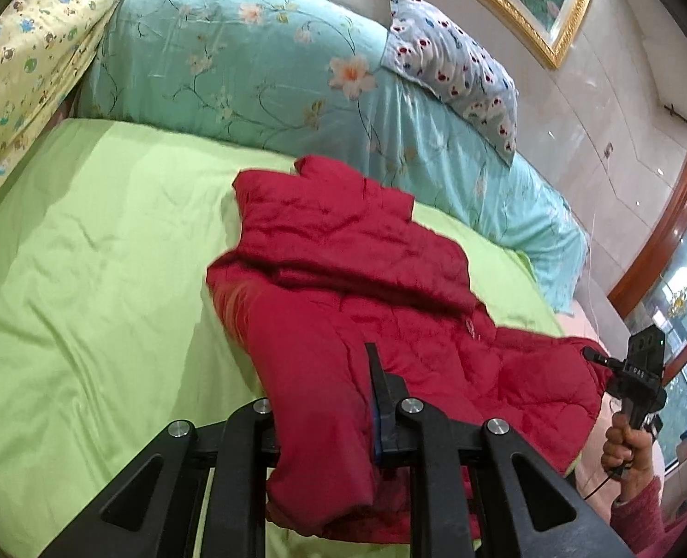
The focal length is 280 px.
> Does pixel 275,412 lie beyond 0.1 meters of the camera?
No
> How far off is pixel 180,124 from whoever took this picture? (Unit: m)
0.457 meters
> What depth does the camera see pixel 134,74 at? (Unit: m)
0.337 meters
